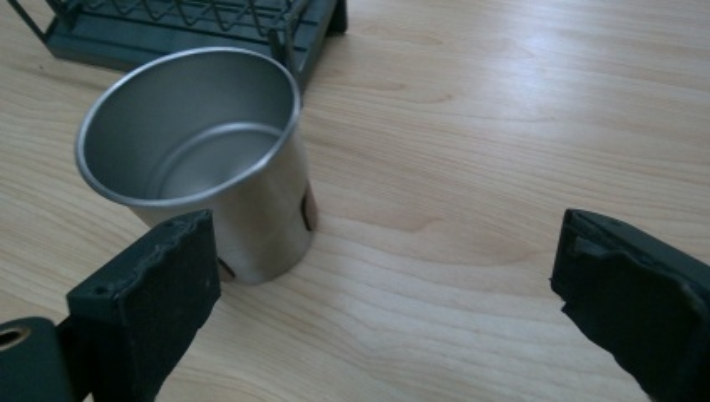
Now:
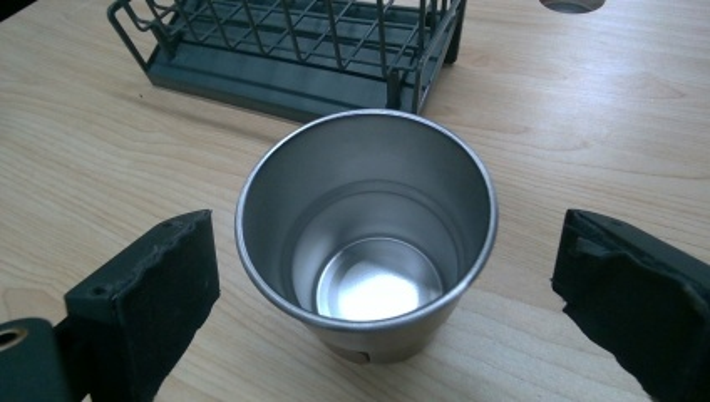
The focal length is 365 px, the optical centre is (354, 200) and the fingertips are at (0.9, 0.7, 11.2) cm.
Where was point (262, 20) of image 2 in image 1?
out of view
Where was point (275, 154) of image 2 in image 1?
[124, 88]
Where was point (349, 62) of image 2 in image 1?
[232, 25]
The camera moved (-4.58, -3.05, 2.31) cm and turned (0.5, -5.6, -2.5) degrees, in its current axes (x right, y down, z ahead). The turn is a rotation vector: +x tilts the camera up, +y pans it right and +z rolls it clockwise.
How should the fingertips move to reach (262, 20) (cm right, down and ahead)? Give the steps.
In image 1: out of view, so can't triangulate
Depth ≈ 26.1 cm
Right of the camera = (x - centre x) * depth / focal length = (262 - 354) * 26.1 / 365 = -6.6 cm
Down from the camera = (y - centre y) * depth / focal length = (20 - 200) * 26.1 / 365 = -12.9 cm
From the fingertips = (right, down, depth) - fingertips = (-6.6, -12.9, 26.1) - (0.9, 0.7, 11.2) = (-7.5, -13.6, 14.9) cm
Would closing now pinch that exact spot? no
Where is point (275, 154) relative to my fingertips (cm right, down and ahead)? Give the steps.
In image 1: (124, 88)
Lens distortion: small
Corrected for the turn = (124, 88) rotated by (-0.5, 5.6, 2.5) degrees = (176, 89)
Parallax in x = 176 - 275 = -99 px
Pixels from centre = 176 - 354 = -178 px
Depth = (focal length * move right - pixels from centre * move ahead) / parallax = (365 * (-4.58) - (-178) * 2.31) / (-99) = (-1671.7 - (-411.18)) / (-99) = -1260.52 / (-99) = 12.7 cm
Right of the camera = (x - centre x) * depth / focal length = (275 - 354) * 12.7 / 365 = -2.7 cm
Down from the camera = (y - centre y) * depth / focal length = (154 - 200) * 12.7 / 365 = -1.6 cm
From the fingertips = (right, down, depth) - fingertips = (-2.7, -1.6, 12.7) - (0.9, 0.7, 11.2) = (-3.6, -2.3, 1.5) cm
Would closing now pinch that exact spot? no
